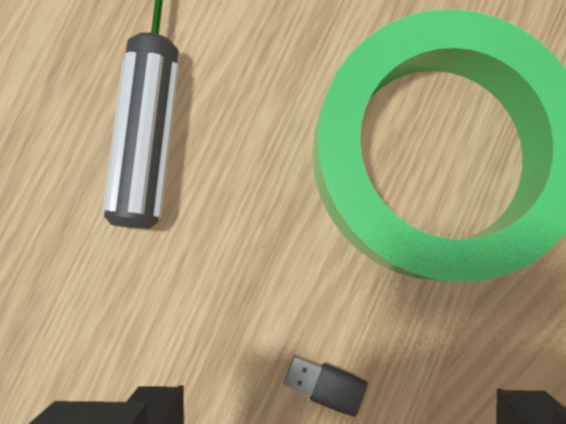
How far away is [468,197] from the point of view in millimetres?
219

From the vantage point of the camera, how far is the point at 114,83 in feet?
0.716

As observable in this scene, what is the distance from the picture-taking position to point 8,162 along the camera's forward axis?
0.213m

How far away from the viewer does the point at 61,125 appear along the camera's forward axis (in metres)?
0.215

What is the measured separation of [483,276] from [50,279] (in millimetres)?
172

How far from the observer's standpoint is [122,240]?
21.1 centimetres

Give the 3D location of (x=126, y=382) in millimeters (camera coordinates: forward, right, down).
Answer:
(205, -63, 69)

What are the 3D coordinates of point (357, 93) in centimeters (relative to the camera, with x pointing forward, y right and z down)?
(19.7, 2.9, -4.6)

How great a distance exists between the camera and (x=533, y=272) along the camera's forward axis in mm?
217

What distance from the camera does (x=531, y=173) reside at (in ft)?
0.693

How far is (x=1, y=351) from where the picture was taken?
204 mm

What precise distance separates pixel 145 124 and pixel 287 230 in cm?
7.2

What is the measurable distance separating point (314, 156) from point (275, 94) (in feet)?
0.112

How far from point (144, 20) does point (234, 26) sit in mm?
40
